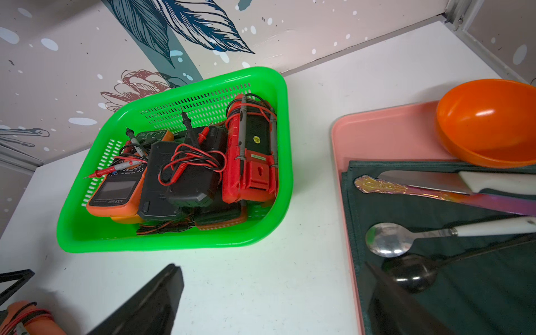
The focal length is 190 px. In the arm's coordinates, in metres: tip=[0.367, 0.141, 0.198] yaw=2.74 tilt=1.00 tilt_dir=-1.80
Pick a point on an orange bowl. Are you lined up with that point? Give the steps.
Orange bowl: at (486, 110)
Where the gripper would land if lowered straight down: (307, 277)
Offset right in the picture ≈ 0.250 m
Offset up in the picture ≈ 0.176 m
Picture right, in the arm's axes = (cos(yaw), sin(yaw)) = (cos(2.74), sin(2.74)) = (-0.920, 0.391)
Picture up, in the arm's axes = (-sin(yaw), cos(yaw)) = (-0.391, -0.920)
Move = offset right * picture right + offset up * picture up = 0.250 * (-0.920, 0.391) + 0.176 * (-0.391, -0.920) = (-0.299, -0.064) m
Goal = tip + move = (0.367, 0.141) + (-0.299, -0.064) = (0.068, 0.077) m
Length of the move = sqrt((-0.299)^2 + (-0.064)^2) = 0.306 m
Lined up (within 0.02 m)? 0.306 >= 0.02, so no
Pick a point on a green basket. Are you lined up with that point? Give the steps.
Green basket: at (88, 233)
Where the gripper would land if lowered straight down: (307, 277)
Offset right in the picture ≈ -0.334 m
Offset up in the picture ≈ 0.055 m
Picture right, in the arm's axes = (cos(yaw), sin(yaw)) = (cos(2.74), sin(2.74)) = (-0.920, 0.391)
Picture up, in the arm's axes = (-sin(yaw), cos(yaw)) = (-0.391, -0.920)
Move = offset right * picture right + offset up * picture up = -0.334 * (-0.920, 0.391) + 0.055 * (-0.391, -0.920) = (0.286, -0.181) m
Goal = tip + move = (0.367, 0.141) + (0.286, -0.181) = (0.653, -0.040) m
Length of the move = sqrt(0.286^2 + (-0.181)^2) = 0.338 m
Lined up (within 0.02 m)? 0.338 >= 0.02, so no
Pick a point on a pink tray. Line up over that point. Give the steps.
Pink tray: at (391, 134)
Where the gripper would land if lowered straight down: (307, 277)
Offset right in the picture ≈ 0.152 m
Offset up in the picture ≈ 0.189 m
Picture right, in the arm's axes = (cos(yaw), sin(yaw)) = (cos(2.74), sin(2.74)) = (-0.920, 0.391)
Picture up, in the arm's axes = (-sin(yaw), cos(yaw)) = (-0.391, -0.920)
Move = offset right * picture right + offset up * picture up = 0.152 * (-0.920, 0.391) + 0.189 * (-0.391, -0.920) = (-0.214, -0.114) m
Goal = tip + move = (0.367, 0.141) + (-0.214, -0.114) = (0.153, 0.027) m
Length of the move = sqrt((-0.214)^2 + (-0.114)^2) = 0.242 m
Lined up to begin with (within 0.02 m)? 0.242 >= 0.02, so no
